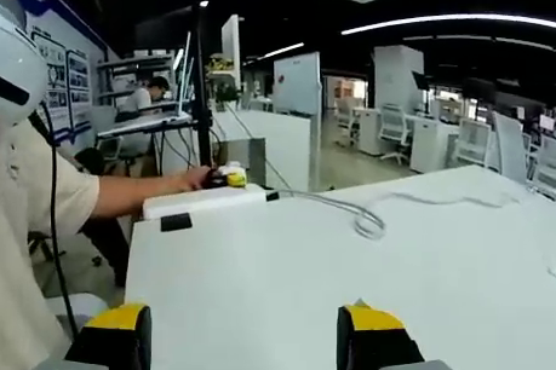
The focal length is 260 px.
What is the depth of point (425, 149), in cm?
276.2
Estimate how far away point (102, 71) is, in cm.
410.0
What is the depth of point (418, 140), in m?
2.832
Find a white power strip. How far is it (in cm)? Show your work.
Pixel: (227, 196)
Opposite edges: (143, 210), (264, 191)
Apparent size = √((264 − 143)² + (210 − 191)²) = 122 px
Physical size ≈ 22.2 cm
Depth = focal length × physical size ÷ apparent size = 260 × 22.2 ÷ 122 = 47.3 cm
